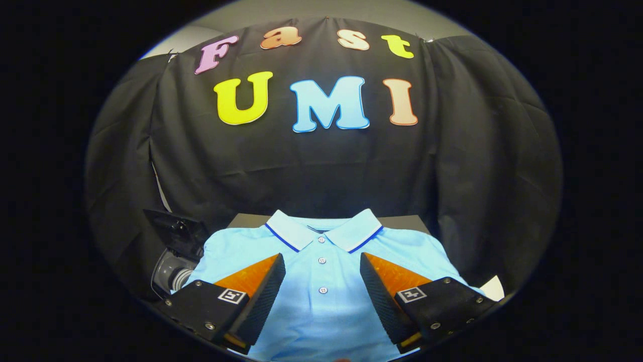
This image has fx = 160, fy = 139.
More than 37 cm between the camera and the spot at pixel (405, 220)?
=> No.
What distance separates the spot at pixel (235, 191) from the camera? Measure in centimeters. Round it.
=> Approx. 79 cm.
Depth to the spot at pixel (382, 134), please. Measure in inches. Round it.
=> Approx. 28 in.
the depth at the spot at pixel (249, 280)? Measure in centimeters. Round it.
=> Approx. 9 cm.
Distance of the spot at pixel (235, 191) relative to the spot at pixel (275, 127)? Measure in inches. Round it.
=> Approx. 17 in.
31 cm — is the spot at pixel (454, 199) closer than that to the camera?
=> No.
